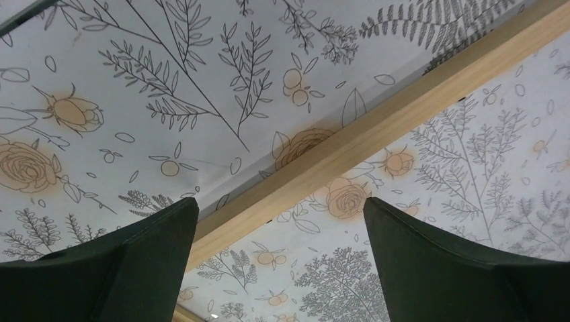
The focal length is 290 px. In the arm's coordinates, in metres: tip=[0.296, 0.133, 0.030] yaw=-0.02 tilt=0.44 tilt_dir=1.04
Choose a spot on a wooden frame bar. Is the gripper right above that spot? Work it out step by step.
Wooden frame bar: pixel (539, 25)
Spot straight below the gripper: (279, 192)
Gap right in the picture ~ 0.130 m
Gap up in the picture ~ 0.082 m
Picture right, in the arm's axes = (cos(yaw), sin(yaw)) = (cos(-0.02), sin(-0.02)) = (1.000, -0.020)
Picture up, in the arm's axes = (-sin(yaw), cos(yaw)) = (0.020, 1.000)
Move = gap right * picture right + gap up * picture up = 0.130 * (1.000, -0.020) + 0.082 * (0.020, 1.000) = (0.132, 0.079) m
Target = tip + move = (0.296, 0.133) + (0.132, 0.079) = (0.428, 0.212) m
Length of the move = sqrt(0.132**2 + 0.079**2) = 0.154 m
Lined up (within 0.02 m)? 0.154 >= 0.02, so no
